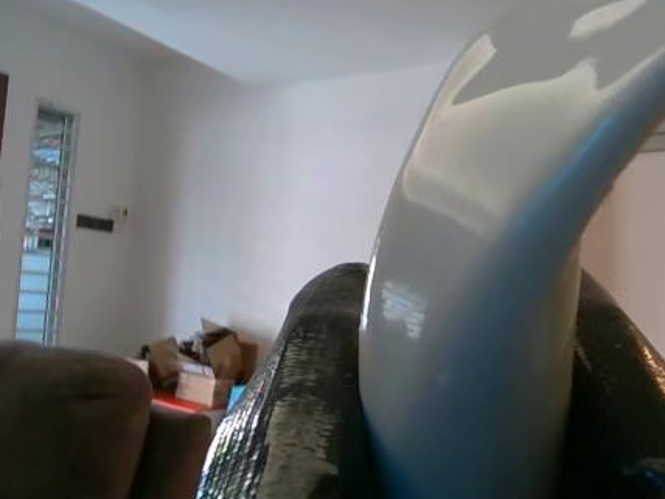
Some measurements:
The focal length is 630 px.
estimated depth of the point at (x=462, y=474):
6 centimeters
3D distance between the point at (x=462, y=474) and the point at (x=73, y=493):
93 centimeters
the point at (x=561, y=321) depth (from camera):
5 centimeters
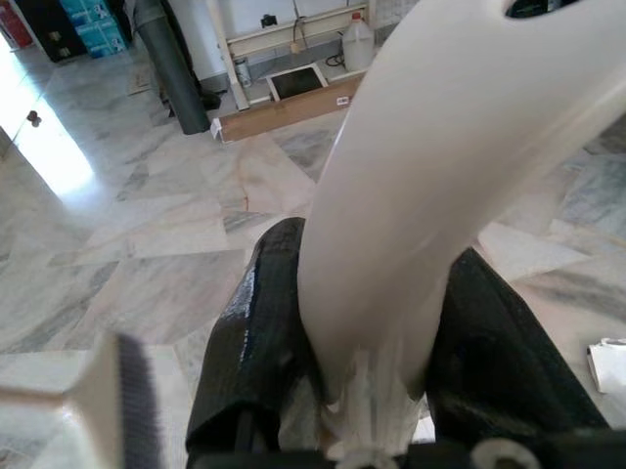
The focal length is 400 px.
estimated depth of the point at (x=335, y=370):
7 centimeters
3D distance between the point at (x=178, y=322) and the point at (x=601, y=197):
112 centimeters
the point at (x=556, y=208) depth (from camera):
102 centimeters
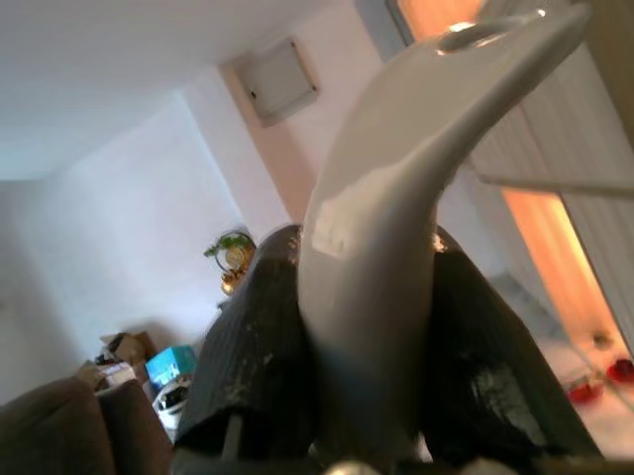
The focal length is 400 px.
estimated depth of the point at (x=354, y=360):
6 centimeters
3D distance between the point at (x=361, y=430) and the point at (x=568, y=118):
91 centimeters
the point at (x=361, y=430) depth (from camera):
6 centimeters
